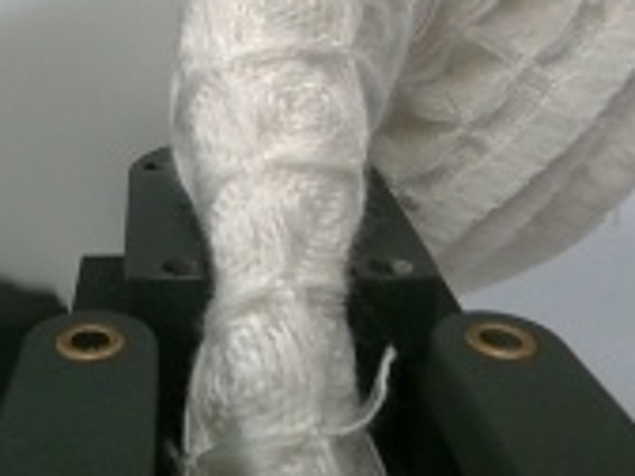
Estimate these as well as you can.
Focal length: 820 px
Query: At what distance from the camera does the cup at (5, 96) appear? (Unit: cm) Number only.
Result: 11.3
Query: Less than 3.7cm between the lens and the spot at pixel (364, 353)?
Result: Nope
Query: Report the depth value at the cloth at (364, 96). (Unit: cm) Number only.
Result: 8.8
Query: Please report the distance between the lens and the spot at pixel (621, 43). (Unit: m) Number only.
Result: 0.116
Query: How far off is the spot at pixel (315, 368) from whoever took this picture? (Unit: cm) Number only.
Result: 7.7
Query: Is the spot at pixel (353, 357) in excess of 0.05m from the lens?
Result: Yep
